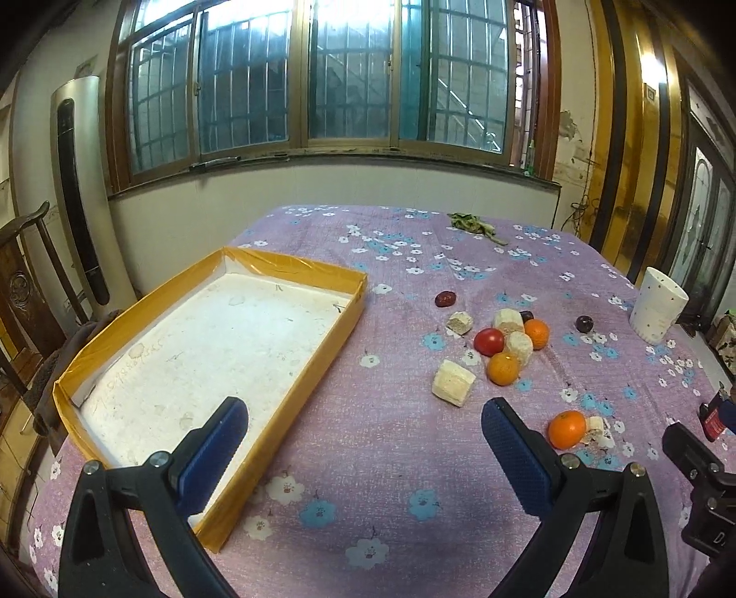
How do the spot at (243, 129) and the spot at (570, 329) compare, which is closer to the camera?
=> Pretty sure it's the spot at (570, 329).
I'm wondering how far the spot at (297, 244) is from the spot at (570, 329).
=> Looks like 0.464 m.
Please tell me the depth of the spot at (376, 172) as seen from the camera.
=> Roughly 1.197 m.
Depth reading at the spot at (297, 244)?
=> 0.492 m, roughly.
